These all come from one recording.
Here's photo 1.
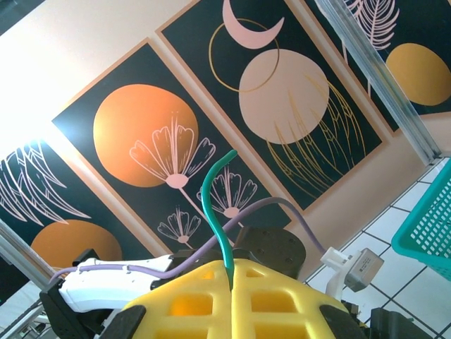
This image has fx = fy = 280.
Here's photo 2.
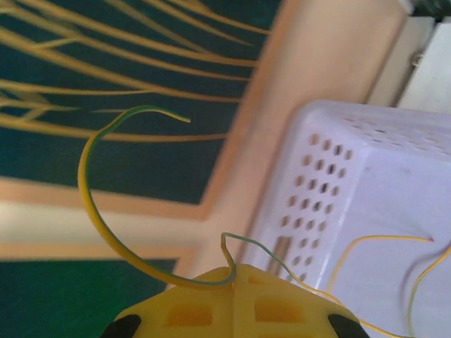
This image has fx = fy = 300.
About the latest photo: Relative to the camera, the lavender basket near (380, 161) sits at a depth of 22.5 cm.
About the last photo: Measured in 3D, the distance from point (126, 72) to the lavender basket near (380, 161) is 18.6 cm.
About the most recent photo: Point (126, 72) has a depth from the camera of 15.2 cm.
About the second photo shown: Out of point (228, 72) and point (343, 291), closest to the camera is point (228, 72).
